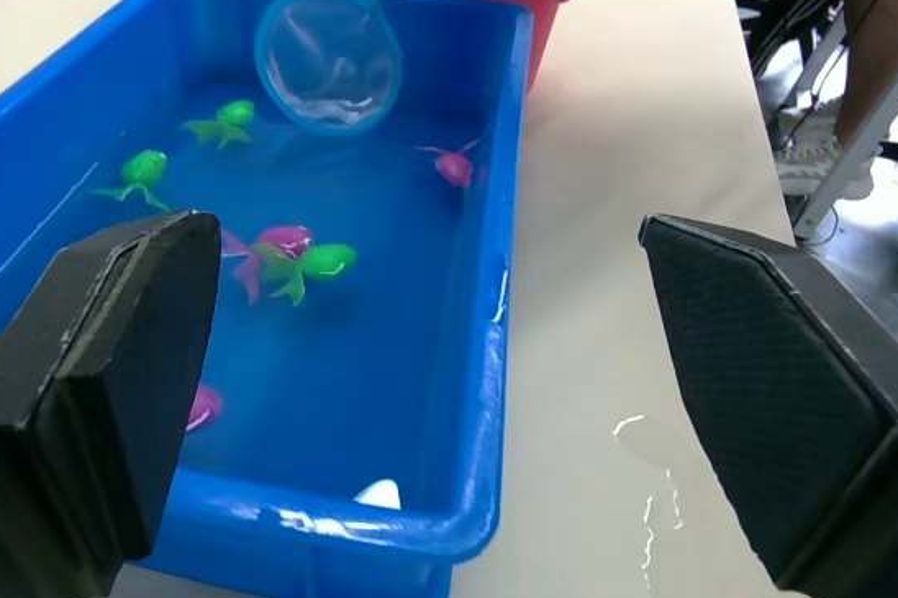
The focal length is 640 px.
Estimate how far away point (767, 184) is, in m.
0.36
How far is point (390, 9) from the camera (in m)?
0.31
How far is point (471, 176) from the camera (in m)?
0.30
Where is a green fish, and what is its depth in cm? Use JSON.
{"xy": [236, 115], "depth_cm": 32.2}
